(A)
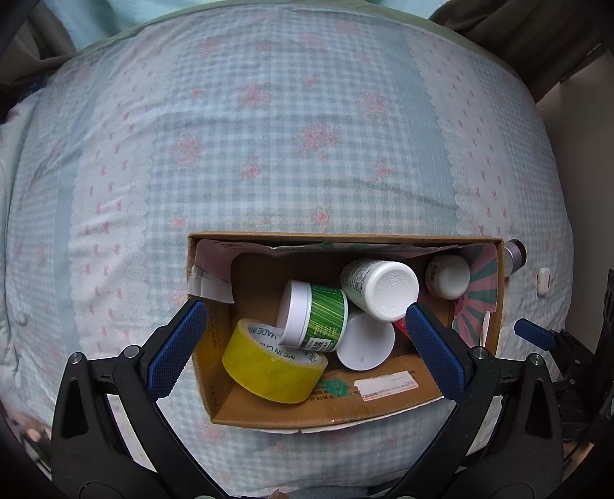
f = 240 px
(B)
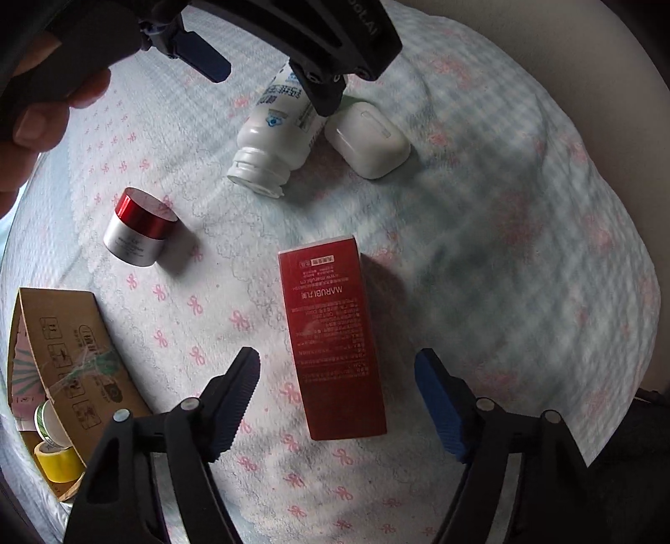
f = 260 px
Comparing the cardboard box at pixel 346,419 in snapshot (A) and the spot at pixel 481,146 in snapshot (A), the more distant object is the spot at pixel 481,146 in snapshot (A).
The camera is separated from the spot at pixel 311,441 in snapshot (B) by 6.1 inches.
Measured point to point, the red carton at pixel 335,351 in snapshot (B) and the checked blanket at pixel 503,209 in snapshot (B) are 5.7 inches apart.
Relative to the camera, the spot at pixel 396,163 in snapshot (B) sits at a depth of 5.9 inches.
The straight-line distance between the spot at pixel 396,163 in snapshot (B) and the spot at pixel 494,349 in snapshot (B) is 5.4 inches.
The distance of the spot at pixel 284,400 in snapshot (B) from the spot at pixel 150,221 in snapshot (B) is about 6.0 inches.
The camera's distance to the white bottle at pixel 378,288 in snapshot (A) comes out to 6.7 inches.
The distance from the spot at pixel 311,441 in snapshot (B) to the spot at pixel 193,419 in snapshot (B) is 4.5 inches.
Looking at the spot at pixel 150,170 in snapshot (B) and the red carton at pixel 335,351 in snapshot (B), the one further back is the spot at pixel 150,170 in snapshot (B).
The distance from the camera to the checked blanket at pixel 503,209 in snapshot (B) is 5.7 inches.
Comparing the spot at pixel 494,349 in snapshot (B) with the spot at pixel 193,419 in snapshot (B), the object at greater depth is the spot at pixel 494,349 in snapshot (B).
